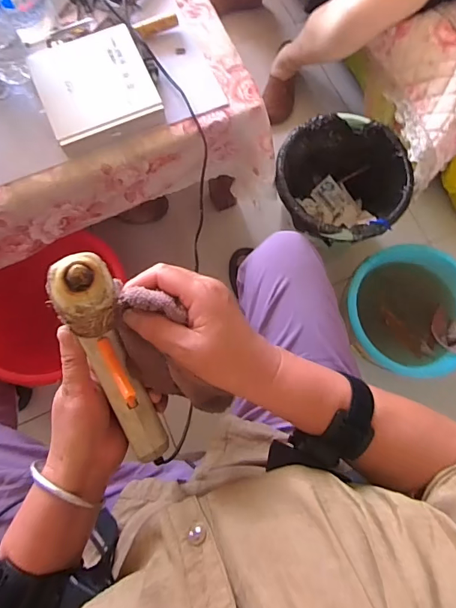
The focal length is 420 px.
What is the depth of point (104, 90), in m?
0.626
